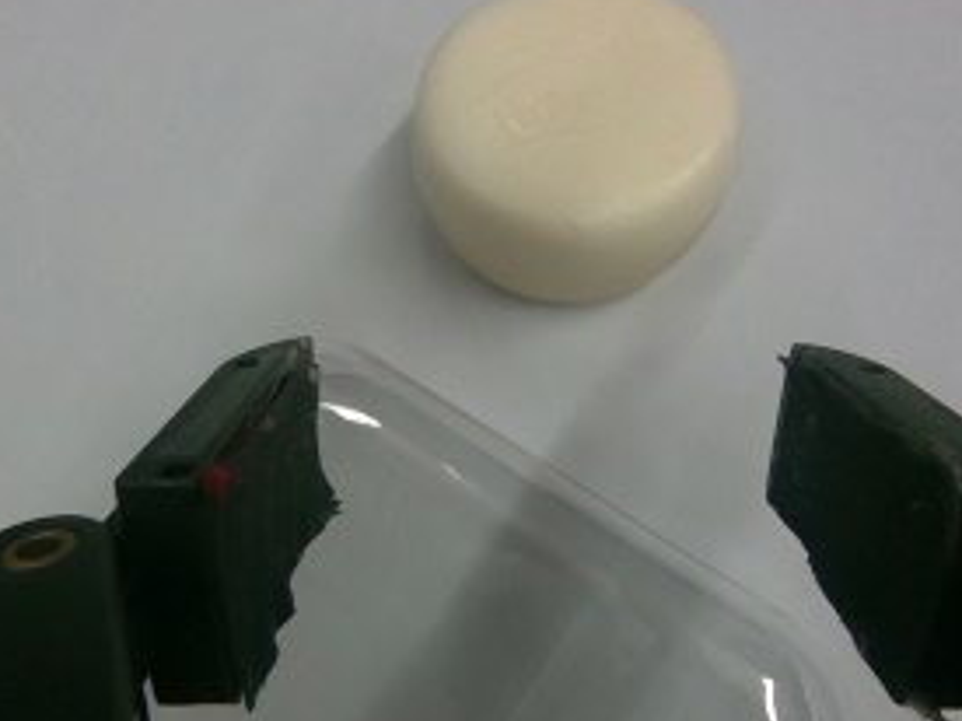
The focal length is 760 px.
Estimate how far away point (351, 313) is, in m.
0.174
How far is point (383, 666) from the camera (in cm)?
15.0
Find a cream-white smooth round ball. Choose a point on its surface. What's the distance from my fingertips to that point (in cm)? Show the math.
Where the fingertips would meet: at (544, 421), depth ~ 11.4 cm
Cream-white smooth round ball: at (578, 103), depth ~ 14.6 cm
Forward = object depth - fingertip depth = 14.6 - 11.4 = 3.2 cm
Right of the fingertips ~ 1.0 cm
Down from the fingertips ~ -5.9 cm
Distance = sqrt(forward**2 + right**2 + down**2) = sqrt(3.2**2 + 1.0**2 + (-5.9)**2) = 6.8 cm
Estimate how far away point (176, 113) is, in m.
0.195
